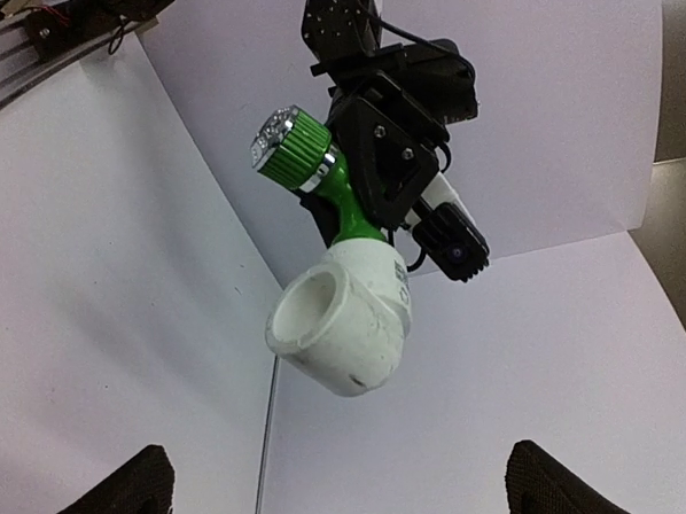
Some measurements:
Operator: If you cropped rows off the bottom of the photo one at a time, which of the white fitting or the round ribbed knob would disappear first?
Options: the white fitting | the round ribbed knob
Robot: the white fitting
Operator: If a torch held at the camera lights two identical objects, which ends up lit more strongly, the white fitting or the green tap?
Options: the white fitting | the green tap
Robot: the white fitting
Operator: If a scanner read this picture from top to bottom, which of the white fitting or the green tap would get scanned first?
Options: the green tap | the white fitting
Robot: the green tap
